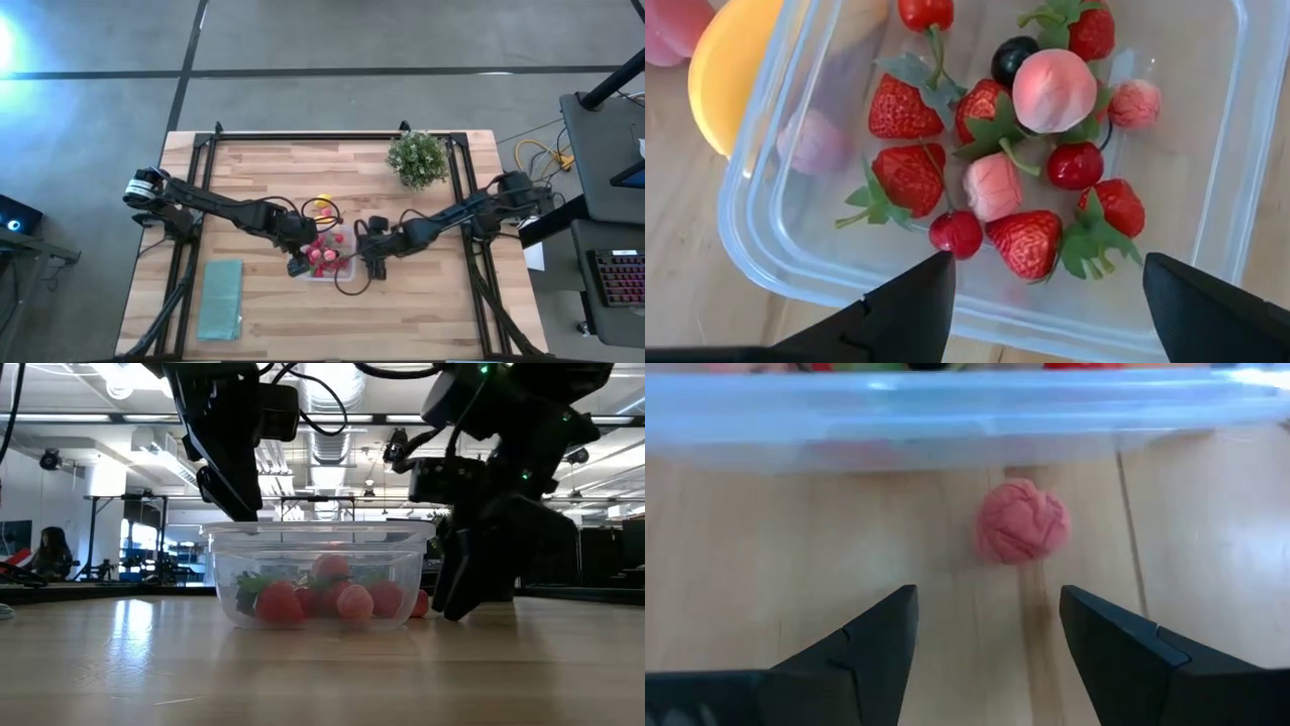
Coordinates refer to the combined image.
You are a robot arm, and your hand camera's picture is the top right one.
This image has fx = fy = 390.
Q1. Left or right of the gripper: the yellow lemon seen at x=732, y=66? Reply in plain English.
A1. Compared with the jaws, the yellow lemon seen at x=732, y=66 is off to the left.

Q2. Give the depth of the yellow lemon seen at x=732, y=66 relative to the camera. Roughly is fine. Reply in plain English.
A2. The yellow lemon seen at x=732, y=66 lies at roughly 6in from the camera.

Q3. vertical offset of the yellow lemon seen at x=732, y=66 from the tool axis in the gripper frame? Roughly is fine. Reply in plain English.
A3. Looking through the wrist camera, the vertical separation between the gripper's forward line and the yellow lemon seen at x=732, y=66 is 2in up.

